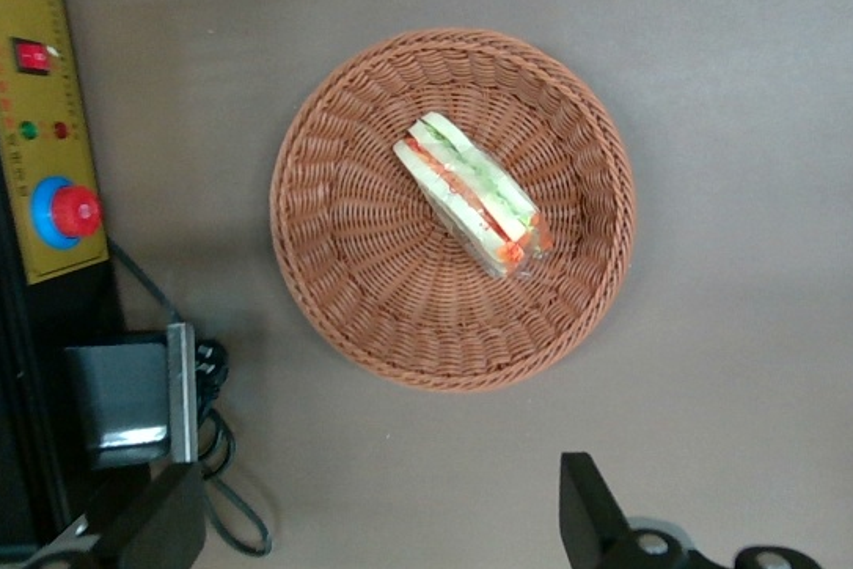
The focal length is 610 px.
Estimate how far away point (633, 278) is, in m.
0.547
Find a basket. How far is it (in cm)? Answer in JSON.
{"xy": [343, 294], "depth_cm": 53.5}
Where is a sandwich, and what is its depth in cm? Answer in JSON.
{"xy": [472, 195], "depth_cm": 43.4}
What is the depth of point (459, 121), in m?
0.513
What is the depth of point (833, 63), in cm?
50.6
